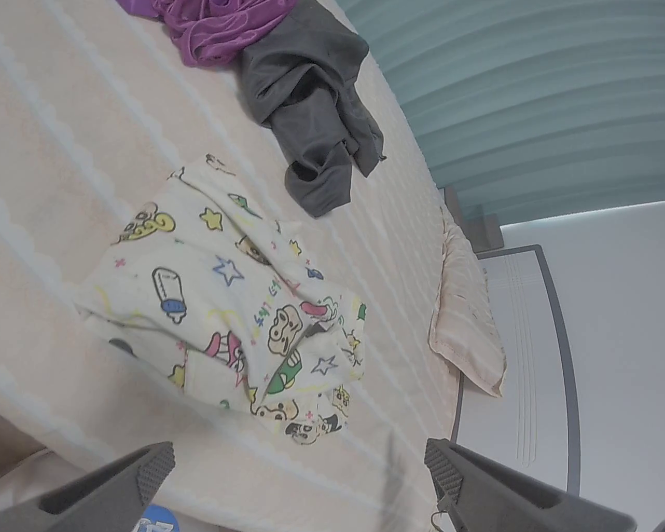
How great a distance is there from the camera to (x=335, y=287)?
32.6 cm

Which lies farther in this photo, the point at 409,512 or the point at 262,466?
the point at 409,512

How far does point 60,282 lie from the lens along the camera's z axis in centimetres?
12.8

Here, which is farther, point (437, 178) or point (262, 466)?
point (437, 178)

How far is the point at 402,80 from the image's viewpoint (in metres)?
1.318

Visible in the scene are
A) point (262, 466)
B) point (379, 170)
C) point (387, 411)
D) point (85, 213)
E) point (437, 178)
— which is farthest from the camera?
point (437, 178)

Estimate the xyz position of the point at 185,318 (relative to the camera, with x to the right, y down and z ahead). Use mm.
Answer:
(-96, 32, 157)

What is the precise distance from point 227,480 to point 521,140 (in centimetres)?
183.8

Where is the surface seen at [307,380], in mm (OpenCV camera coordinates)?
(-22, 109, 241)

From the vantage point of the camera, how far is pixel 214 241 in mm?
201

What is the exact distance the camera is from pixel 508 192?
5.065 feet

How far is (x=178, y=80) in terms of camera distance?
9.69 inches

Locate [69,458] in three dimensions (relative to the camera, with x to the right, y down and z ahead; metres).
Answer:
(-0.191, 0.133, 0.106)

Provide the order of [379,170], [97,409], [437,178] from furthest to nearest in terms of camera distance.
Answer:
[437,178] → [379,170] → [97,409]

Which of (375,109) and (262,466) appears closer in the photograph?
(262,466)

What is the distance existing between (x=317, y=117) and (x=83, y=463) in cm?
45.5

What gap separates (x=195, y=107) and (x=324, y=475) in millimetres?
478

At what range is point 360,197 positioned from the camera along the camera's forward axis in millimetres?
531

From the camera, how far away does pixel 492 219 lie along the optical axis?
1.637 m

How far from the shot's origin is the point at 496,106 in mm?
1237

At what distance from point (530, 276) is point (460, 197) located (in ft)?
2.356

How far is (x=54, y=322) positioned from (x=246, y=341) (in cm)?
14.1

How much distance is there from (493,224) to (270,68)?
169.9 cm
